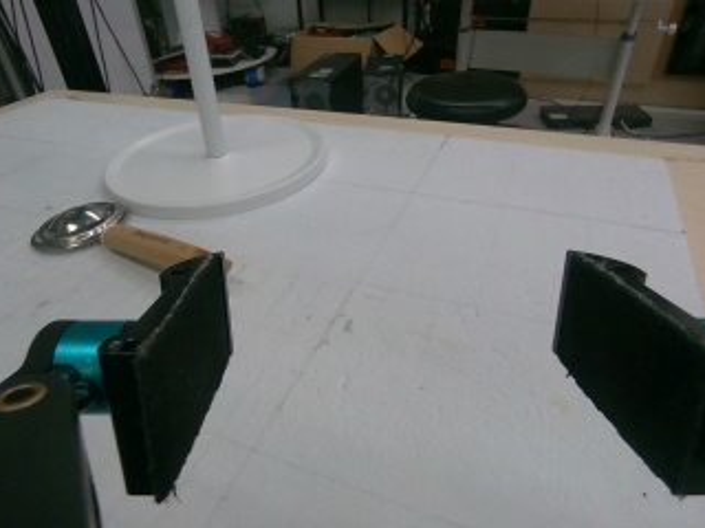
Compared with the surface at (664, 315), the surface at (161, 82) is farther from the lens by 2.742 meters.
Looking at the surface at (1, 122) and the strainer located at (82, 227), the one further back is the surface at (1, 122).
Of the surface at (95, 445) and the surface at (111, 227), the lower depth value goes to the surface at (95, 445).
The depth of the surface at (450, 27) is 2.840 meters.
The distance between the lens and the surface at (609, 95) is 1.814 meters.
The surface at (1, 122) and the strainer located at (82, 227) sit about 0.381 meters from each other.
